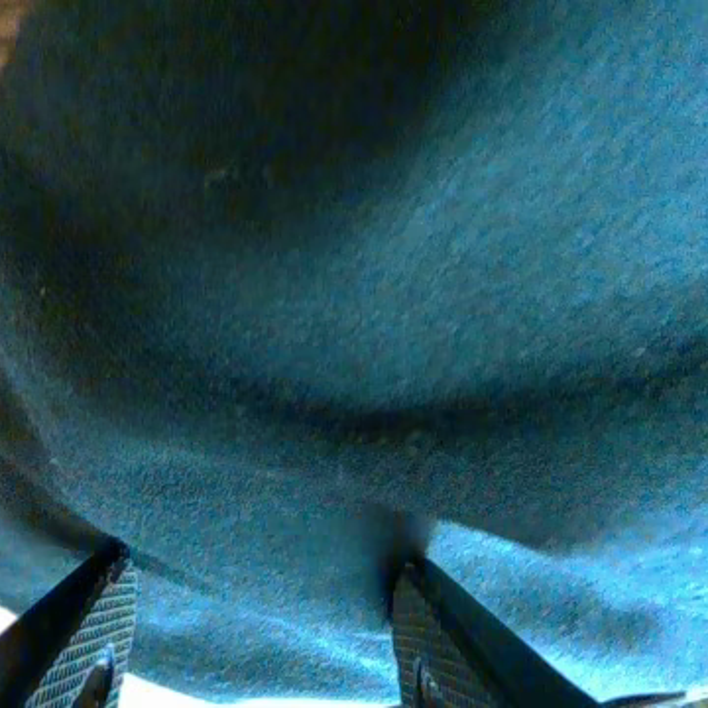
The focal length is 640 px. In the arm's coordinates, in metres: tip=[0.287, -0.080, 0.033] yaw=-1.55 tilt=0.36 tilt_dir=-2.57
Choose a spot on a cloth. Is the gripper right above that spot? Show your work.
Cloth: pixel (474, 382)
Going straight down, the gripper lands at: (243, 479)
Error right in the picture: about 0.036 m
Error up in the picture: about 0.019 m
Picture right, in the arm's axes = (cos(yaw), sin(yaw)) = (cos(-1.55), sin(-1.55)) = (0.021, -1.000)
Picture up, in the arm's axes = (-sin(yaw), cos(yaw)) = (1.000, 0.021)
Move = error right * picture right + error up * picture up = 0.036 * (0.021, -1.000) + 0.019 * (1.000, 0.021) = (0.020, -0.036) m
Goal = tip + move = (0.287, -0.080) + (0.020, -0.036) = (0.307, -0.116) m
Distance to move = sqrt(0.020^2 + (-0.036)^2) = 0.041 m
Lined up (within 0.02 m)? 0.041 >= 0.02, so no
